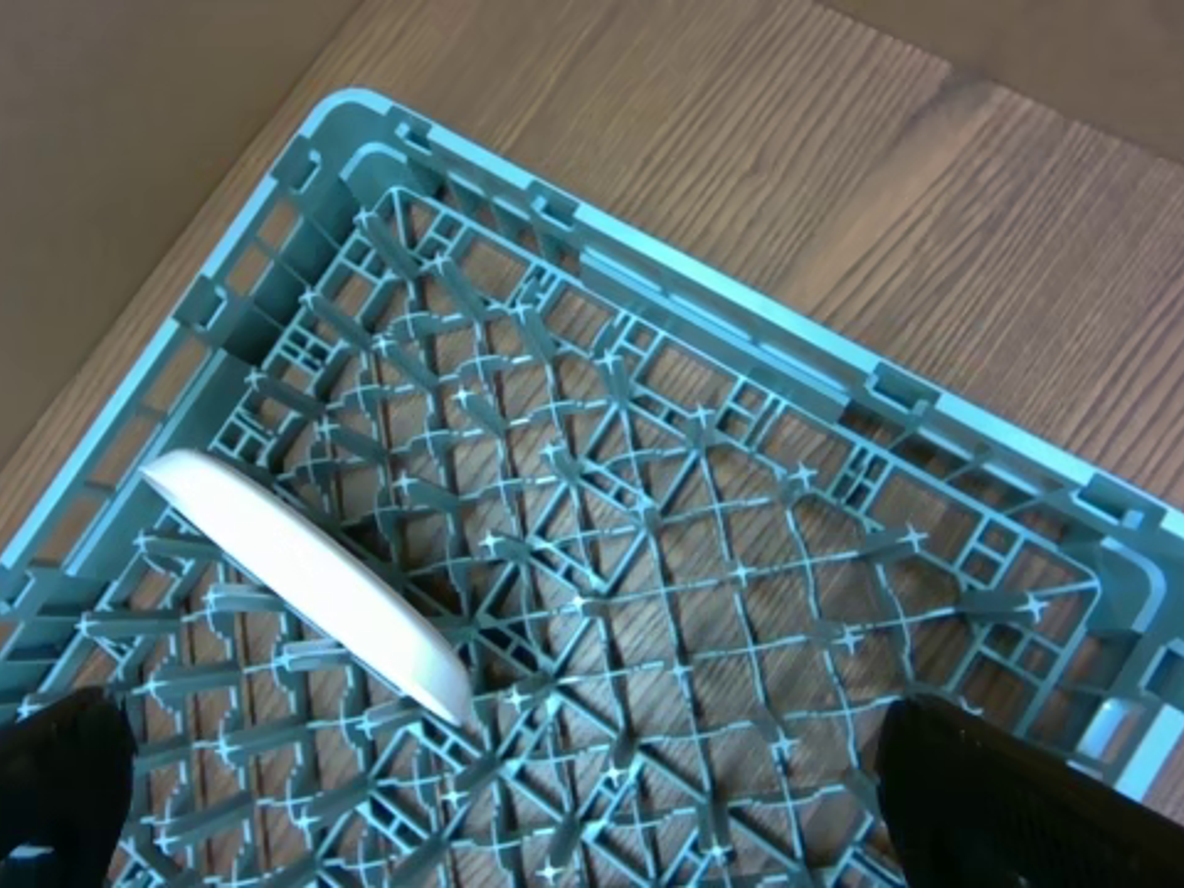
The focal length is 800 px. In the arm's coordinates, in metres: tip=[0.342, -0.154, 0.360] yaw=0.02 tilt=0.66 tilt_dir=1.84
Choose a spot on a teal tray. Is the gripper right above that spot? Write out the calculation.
Teal tray: pixel (726, 541)
Spot straight below the gripper: (630, 635)
Gap right in the picture ≈ 0.053 m
Gap up in the picture ≈ 0.050 m
Picture right, in the arm's axes = (cos(yaw), sin(yaw)) = (cos(0.02), sin(0.02)) = (1.000, 0.020)
Picture up, in the arm's axes = (-sin(yaw), cos(yaw)) = (-0.020, 1.000)
Move = gap right · picture right + gap up · picture up = 0.053 · (1.000, 0.020) + 0.050 · (-0.020, 1.000) = (0.052, 0.051) m
Goal = tip + move = (0.342, -0.154) + (0.052, 0.051) = (0.394, -0.103) m
Distance to move = √(0.052² + 0.051²) = 0.073 m
Lined up (within 0.02 m)? 0.073 ≥ 0.02, so no
